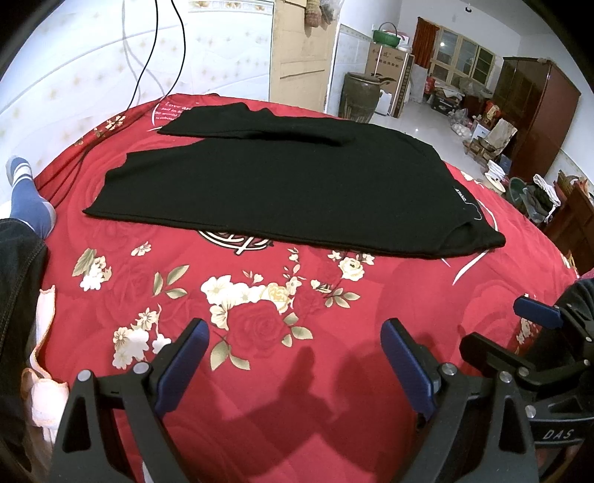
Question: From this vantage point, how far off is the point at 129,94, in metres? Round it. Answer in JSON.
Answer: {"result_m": 0.33}

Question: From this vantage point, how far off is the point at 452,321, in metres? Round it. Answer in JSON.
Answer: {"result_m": 0.19}

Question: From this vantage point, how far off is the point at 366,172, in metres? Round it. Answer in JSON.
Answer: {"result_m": 0.28}

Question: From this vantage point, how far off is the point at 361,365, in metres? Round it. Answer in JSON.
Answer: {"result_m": 0.16}

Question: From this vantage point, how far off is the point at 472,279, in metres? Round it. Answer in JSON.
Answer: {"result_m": 0.22}

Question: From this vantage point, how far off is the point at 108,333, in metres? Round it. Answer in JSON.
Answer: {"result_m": 0.15}

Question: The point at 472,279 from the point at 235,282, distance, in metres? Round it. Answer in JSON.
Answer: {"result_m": 0.27}

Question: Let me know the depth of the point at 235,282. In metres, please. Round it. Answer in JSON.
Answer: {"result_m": 0.20}

